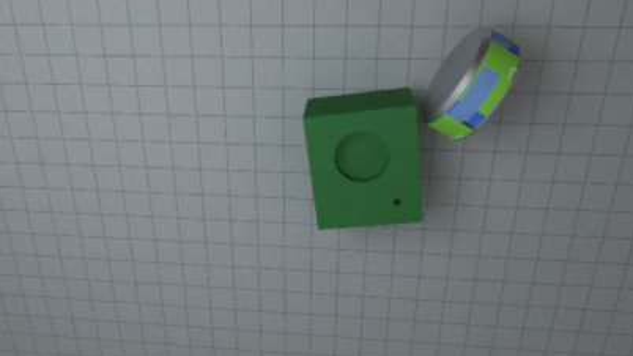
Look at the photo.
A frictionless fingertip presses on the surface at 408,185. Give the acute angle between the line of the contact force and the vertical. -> 0°
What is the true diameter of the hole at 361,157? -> 45 millimeters
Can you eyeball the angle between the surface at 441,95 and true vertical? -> 1°
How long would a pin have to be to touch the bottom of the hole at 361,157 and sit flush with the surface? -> 9 millimeters
